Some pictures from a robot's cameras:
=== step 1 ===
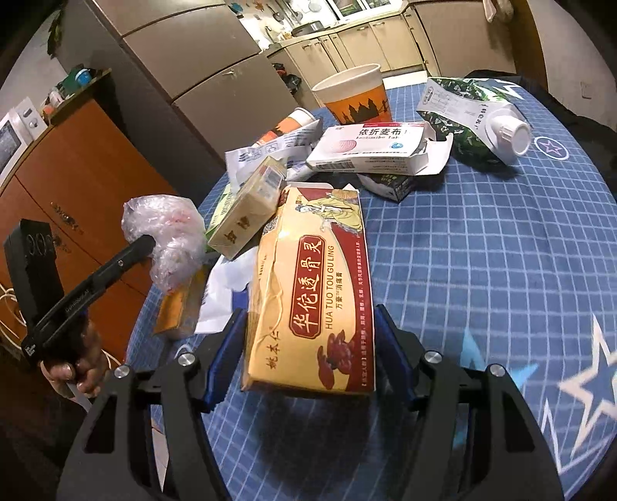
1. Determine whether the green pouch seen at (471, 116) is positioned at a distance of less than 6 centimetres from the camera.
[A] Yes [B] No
[B]
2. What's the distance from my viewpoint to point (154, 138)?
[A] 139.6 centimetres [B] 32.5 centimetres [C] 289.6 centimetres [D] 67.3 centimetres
[D]
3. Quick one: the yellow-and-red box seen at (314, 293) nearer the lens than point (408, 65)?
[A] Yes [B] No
[A]
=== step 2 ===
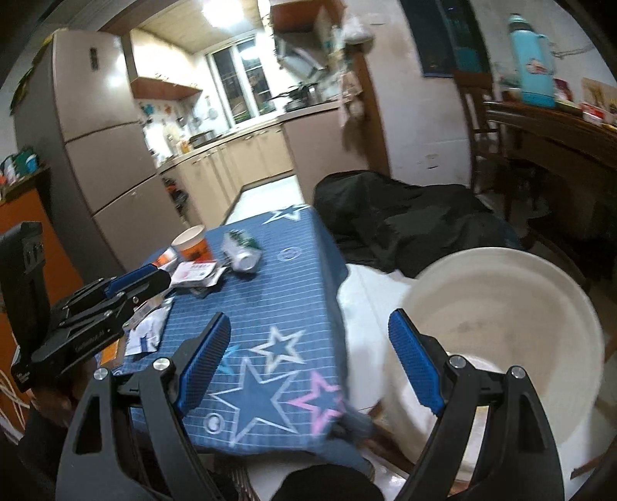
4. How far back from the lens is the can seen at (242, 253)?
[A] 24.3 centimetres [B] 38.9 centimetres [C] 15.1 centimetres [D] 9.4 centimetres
[B]
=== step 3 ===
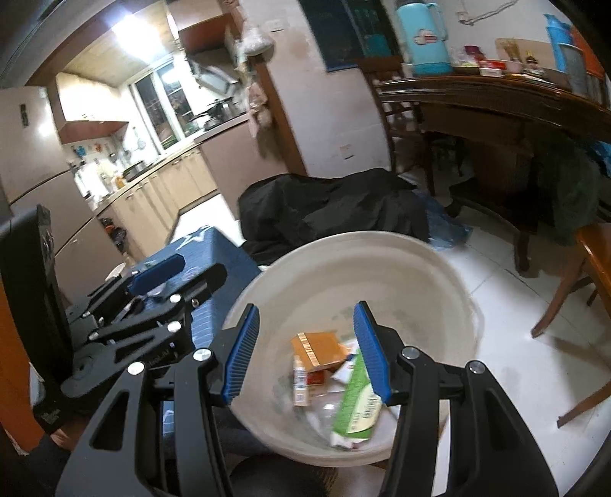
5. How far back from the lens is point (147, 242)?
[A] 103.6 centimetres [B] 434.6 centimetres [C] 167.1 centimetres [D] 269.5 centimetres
[C]
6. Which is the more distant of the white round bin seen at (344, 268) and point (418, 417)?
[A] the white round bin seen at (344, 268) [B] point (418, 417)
[A]
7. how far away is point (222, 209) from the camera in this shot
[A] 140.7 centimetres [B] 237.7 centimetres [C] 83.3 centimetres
[B]
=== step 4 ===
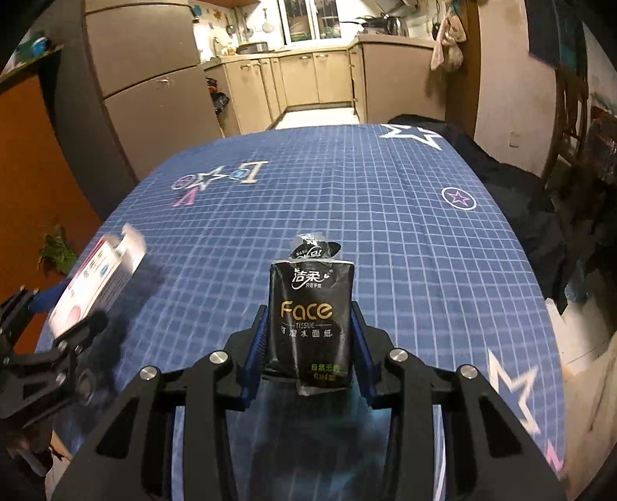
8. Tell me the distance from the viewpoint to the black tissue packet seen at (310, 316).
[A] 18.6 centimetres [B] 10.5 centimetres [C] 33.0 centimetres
[B]
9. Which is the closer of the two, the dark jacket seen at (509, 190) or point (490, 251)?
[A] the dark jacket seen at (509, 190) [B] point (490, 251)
[B]
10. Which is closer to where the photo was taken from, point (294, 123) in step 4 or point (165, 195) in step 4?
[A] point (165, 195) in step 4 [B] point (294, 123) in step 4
[A]
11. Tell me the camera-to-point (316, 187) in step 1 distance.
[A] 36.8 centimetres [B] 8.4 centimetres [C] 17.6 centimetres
[C]
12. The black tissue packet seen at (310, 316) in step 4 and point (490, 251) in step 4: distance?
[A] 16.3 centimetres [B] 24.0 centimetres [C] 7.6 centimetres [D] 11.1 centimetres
[A]
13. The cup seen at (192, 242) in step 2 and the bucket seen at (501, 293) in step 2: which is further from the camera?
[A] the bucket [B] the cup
[B]
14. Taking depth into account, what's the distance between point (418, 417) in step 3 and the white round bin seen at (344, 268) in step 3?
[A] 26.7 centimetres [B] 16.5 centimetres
[A]
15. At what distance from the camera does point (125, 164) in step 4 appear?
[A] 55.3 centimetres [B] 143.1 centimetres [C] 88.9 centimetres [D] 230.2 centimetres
[A]
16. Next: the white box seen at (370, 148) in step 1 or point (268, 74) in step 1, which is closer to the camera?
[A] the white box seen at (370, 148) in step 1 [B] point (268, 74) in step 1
[A]
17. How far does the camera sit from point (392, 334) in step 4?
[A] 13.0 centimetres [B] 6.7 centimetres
[A]
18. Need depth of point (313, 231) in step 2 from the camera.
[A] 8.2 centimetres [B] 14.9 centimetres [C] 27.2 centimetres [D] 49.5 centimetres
[D]
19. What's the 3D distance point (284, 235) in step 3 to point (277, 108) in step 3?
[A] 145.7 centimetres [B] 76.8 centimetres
[B]
